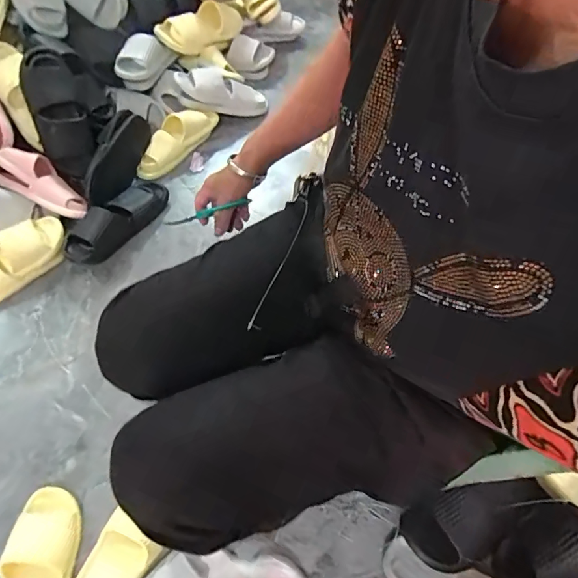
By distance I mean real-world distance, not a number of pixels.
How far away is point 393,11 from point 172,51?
4.143ft

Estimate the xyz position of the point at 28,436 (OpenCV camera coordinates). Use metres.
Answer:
(-0.502, 0.284, 0.809)

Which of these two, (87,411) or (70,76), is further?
(70,76)

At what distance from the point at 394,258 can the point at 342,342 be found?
0.16 metres

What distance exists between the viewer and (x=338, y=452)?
1.398ft

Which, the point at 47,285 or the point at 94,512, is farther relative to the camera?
the point at 47,285

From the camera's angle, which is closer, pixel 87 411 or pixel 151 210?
pixel 87 411

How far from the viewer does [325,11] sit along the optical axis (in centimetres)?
175.7

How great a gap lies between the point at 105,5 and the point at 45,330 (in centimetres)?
92.1

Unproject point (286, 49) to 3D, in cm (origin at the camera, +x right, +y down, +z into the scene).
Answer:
(-1.1, -87.1, 152.6)

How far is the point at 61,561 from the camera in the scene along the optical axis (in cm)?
67.2

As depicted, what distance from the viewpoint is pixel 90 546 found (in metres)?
0.69

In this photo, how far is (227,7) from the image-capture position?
1.33 metres

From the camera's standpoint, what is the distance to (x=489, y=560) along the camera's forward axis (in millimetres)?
632

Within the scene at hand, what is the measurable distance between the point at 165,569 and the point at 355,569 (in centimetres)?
30.4

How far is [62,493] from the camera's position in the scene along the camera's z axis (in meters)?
0.73

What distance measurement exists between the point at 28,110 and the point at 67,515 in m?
0.98

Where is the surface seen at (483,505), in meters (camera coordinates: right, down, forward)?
(0.313, 0.348, 0.676)

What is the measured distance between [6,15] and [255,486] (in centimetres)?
136.7

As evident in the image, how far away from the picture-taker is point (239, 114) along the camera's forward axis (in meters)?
1.28

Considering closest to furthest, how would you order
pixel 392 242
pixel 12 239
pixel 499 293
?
pixel 499 293
pixel 392 242
pixel 12 239

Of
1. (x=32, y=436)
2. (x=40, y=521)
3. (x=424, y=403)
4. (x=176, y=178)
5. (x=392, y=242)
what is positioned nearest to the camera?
(x=392, y=242)

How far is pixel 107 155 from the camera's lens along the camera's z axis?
3.553ft
